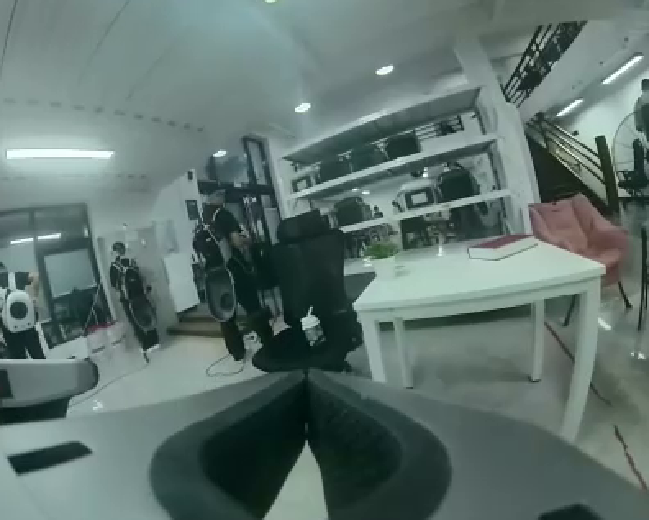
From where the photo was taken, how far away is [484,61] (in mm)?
1647

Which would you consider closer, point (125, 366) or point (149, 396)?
point (149, 396)

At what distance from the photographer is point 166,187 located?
167.71 inches

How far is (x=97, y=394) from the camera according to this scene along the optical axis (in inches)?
71.17

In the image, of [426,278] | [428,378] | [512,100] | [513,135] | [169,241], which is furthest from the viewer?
[512,100]

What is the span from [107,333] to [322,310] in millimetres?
3427

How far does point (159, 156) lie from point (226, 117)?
136.1 centimetres

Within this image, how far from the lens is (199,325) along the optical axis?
3.42 meters

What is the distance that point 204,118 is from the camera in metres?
2.67

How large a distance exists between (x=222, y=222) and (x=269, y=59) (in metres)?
1.72

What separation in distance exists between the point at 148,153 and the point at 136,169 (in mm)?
582

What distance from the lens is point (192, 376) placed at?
2.06 metres

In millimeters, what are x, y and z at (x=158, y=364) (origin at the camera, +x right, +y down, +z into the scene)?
(-1929, 1252, 2407)

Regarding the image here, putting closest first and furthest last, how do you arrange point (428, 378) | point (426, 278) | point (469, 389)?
point (426, 278), point (469, 389), point (428, 378)

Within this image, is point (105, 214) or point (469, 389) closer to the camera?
point (469, 389)

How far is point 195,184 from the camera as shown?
489.6cm

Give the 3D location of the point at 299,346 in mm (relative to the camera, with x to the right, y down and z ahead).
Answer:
(-131, 461, 1258)

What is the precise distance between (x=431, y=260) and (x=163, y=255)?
4.24 metres

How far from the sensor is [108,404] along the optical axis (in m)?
1.66

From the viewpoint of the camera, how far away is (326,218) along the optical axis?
2302 mm

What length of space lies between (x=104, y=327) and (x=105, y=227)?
1641mm

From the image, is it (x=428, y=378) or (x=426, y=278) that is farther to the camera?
(x=428, y=378)

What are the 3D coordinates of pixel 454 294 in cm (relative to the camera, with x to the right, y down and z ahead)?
(38.5, 10.2, 68.5)
